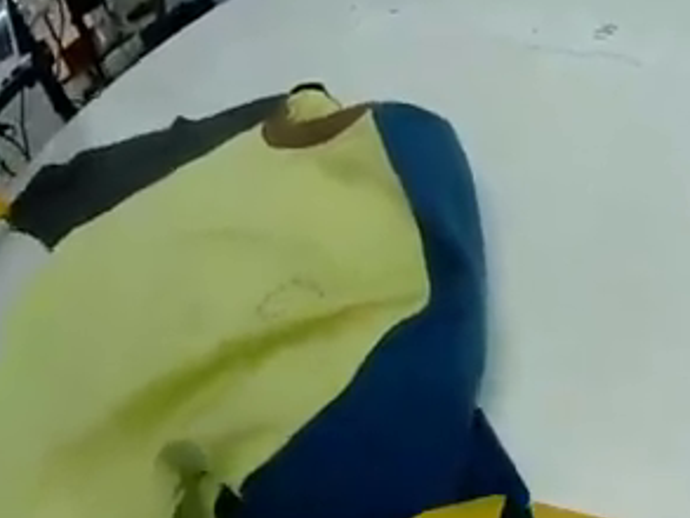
Question: Find the distance between the grey template at (102, 175) and the camera. In centimeters, please. A rough figure will do.
Answer: 42 centimeters

Question: Which sits further from the lens, the point at (142, 469) or the brown collar at (309, 116)?
Answer: the brown collar at (309, 116)

Question: Please determine how far apart the brown collar at (309, 116) and the grey template at (102, 175) are. In centimeters, please. A rough figure will do.
Answer: 25 centimeters

Question: What's the as-the-crow-flies distance from the point at (142, 469) to the point at (655, 74)? In centimeters, please. A rough figure will do.
Answer: 32 centimeters

Question: How much distance lies between the point at (337, 187) and the point at (349, 309), point to point? In centimeters, please. A rough figure will do.
Answer: 7 centimeters

Question: hey which is further back, the point at (349, 309) or the point at (476, 130)
Answer: the point at (476, 130)

